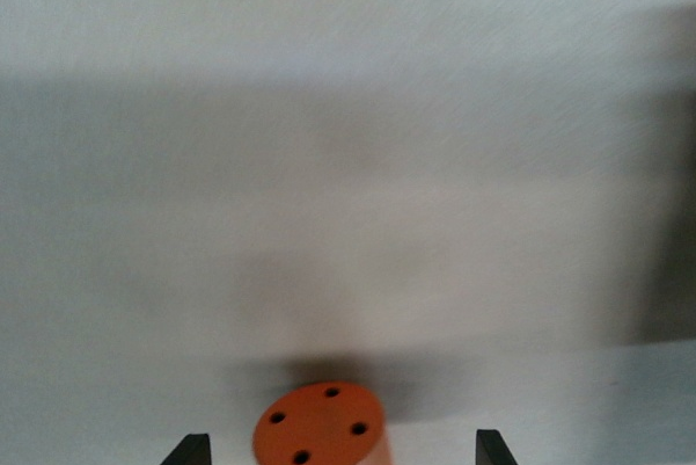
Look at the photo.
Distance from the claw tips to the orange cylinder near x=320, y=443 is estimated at 2.0 centimetres.
